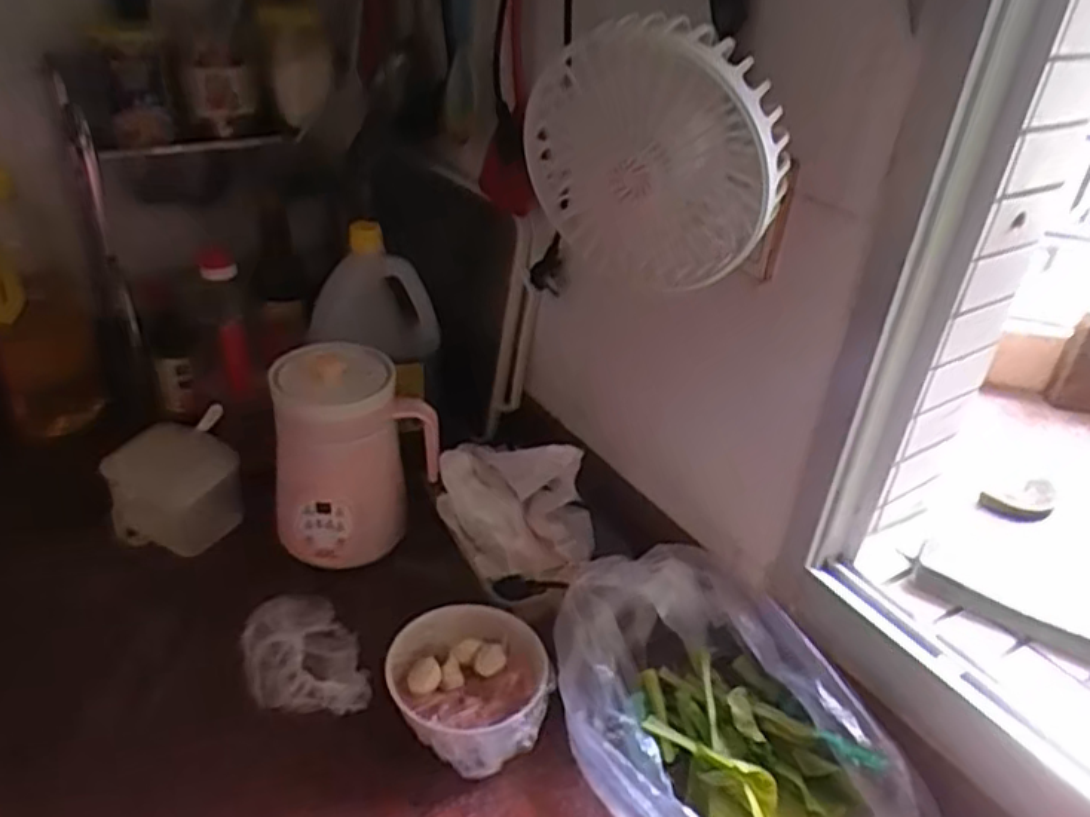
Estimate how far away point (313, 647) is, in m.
0.669
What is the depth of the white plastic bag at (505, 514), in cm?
76.7
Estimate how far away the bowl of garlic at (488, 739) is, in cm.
66.9
